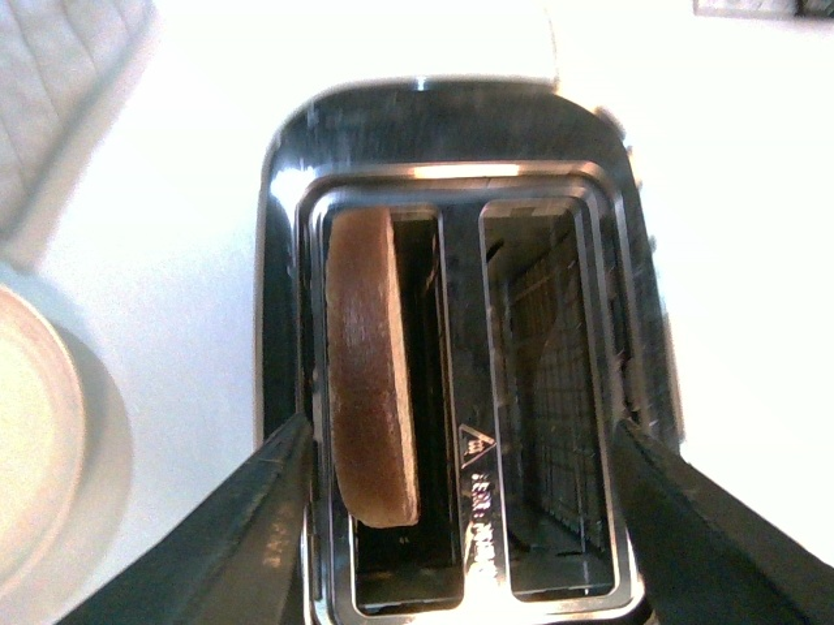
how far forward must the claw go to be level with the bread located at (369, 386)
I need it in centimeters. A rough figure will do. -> 4 centimeters
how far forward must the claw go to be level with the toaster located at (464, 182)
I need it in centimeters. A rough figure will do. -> 12 centimeters
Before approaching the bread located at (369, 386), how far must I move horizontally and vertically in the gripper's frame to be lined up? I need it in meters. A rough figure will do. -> left: 0.02 meters, down: 0.02 meters
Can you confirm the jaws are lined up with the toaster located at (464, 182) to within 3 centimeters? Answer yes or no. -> yes
